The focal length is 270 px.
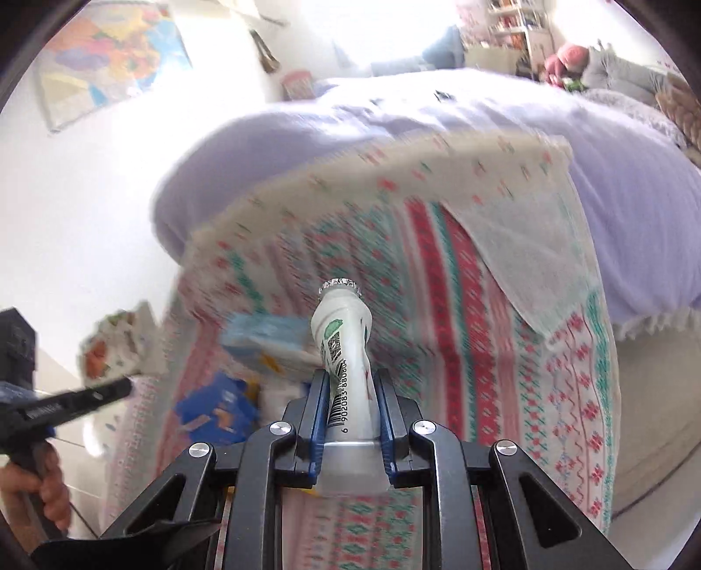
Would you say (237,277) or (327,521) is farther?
(237,277)

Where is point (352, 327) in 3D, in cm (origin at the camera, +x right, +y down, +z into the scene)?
(0.0, 1.3, 12.6)

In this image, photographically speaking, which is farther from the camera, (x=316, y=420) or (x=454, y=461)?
(x=316, y=420)

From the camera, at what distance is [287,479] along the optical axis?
6.1cm

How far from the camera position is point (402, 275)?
0.216m

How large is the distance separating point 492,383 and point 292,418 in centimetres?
20.1

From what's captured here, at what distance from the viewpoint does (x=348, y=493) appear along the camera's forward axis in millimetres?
75

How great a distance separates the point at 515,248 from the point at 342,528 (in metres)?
0.275

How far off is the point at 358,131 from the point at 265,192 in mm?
97

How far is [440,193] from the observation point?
18.2 centimetres

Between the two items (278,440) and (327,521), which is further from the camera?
(327,521)

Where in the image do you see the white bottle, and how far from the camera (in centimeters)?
(346, 351), 11.5 centimeters

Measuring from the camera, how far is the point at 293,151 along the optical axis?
8.06 inches

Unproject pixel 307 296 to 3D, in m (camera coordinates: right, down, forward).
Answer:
(-0.040, -0.004, 0.246)

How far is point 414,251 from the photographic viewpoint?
8.02 inches

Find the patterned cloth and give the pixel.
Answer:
[473, 333]

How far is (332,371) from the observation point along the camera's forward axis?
4.39 inches

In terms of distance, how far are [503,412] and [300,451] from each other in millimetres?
201

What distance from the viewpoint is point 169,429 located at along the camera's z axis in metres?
0.271
